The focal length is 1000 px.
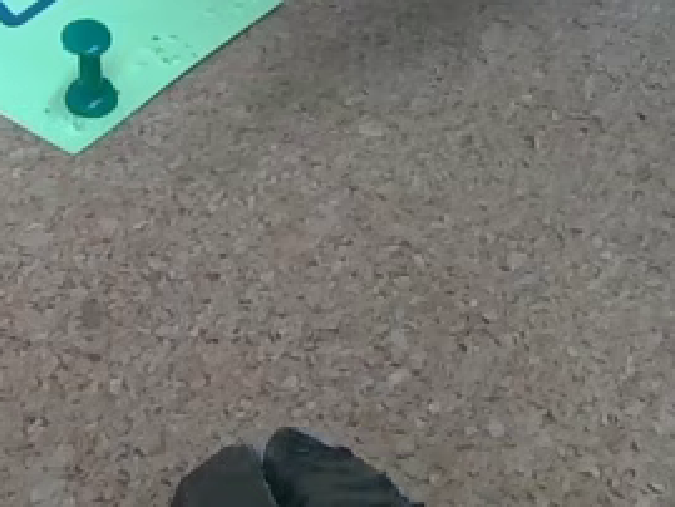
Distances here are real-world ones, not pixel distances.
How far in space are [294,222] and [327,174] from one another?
0.037 feet

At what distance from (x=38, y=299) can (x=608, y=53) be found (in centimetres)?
10.2

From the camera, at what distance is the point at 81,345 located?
0.12 m

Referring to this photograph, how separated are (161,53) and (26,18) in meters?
0.02

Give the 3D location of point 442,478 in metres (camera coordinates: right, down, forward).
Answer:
(0.012, 0.025, 0.110)

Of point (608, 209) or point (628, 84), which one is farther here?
point (628, 84)

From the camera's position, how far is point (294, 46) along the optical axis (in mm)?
163

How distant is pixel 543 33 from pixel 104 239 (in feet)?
0.28

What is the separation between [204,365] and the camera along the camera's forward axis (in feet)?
0.38

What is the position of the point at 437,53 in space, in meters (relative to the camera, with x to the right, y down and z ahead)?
(0.015, -0.031, 0.166)

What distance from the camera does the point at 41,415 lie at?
107mm

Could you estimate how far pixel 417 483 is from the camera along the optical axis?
10.9cm

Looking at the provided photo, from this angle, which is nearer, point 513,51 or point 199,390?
point 199,390

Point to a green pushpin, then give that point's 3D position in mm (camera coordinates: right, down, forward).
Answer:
[94, 66], at (-35, -27, 144)

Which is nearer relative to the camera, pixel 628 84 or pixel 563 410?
pixel 563 410

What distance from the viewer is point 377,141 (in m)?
0.15

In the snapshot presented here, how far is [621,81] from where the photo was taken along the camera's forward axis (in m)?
0.17

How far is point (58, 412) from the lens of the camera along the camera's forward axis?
0.355 ft
